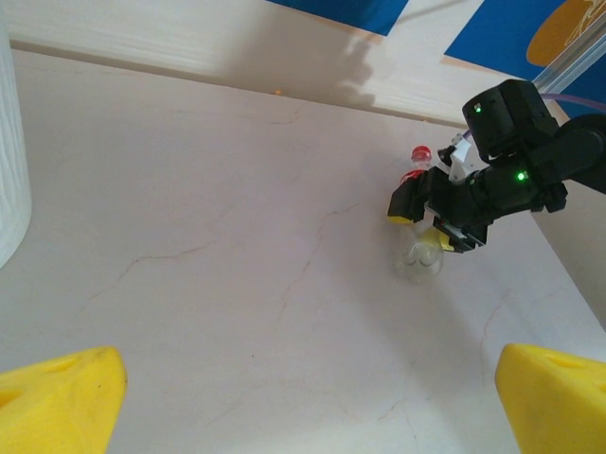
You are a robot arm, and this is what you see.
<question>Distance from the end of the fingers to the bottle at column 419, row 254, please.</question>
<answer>around 43.9 centimeters</answer>
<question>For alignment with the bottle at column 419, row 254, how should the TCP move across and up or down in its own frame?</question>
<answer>right by 15.3 centimeters, then down by 18.1 centimeters</answer>
